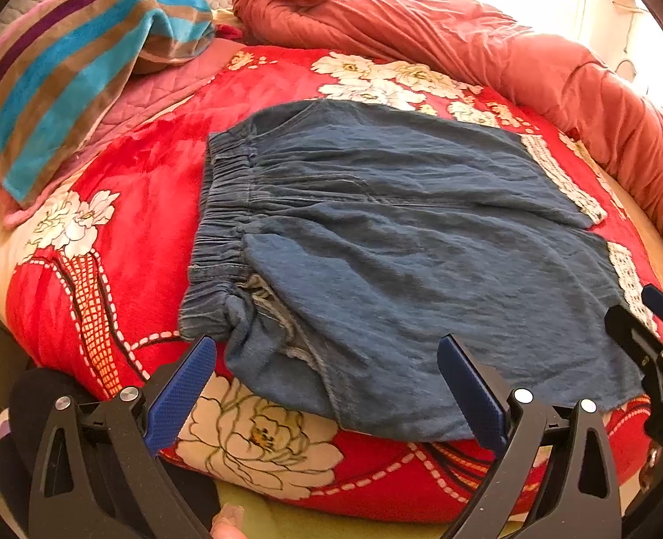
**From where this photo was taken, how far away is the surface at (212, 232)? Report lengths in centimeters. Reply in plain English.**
From where the picture was taken, the surface at (212, 232) is about 16.6 cm away.

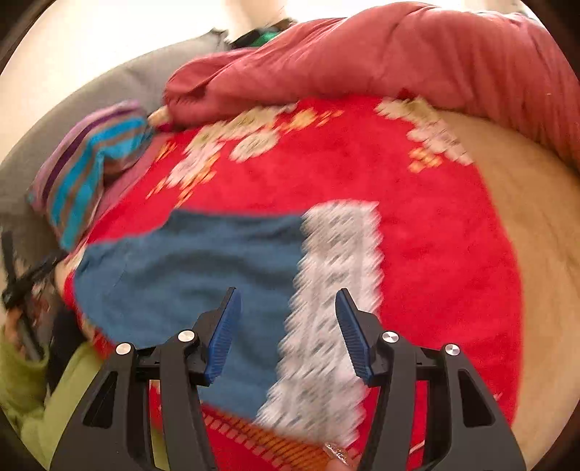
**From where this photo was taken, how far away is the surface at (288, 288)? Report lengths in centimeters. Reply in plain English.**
From where the picture was taken, the surface at (288, 288) is about 18.7 cm away.

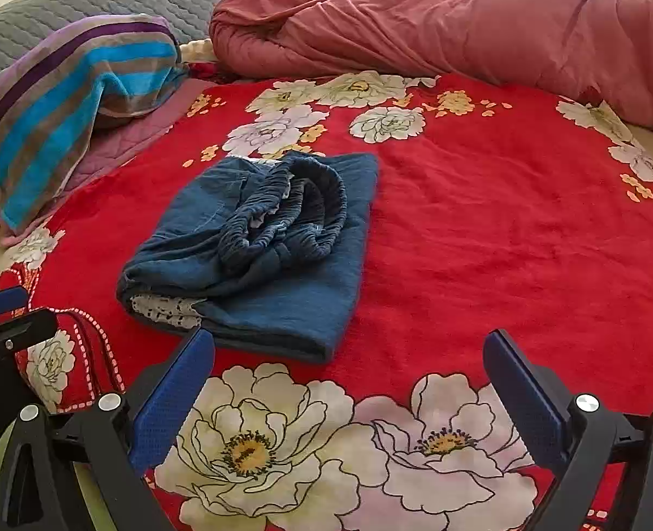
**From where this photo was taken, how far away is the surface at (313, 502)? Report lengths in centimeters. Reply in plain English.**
From where the picture was taken, the surface at (313, 502) is about 13.6 cm away.

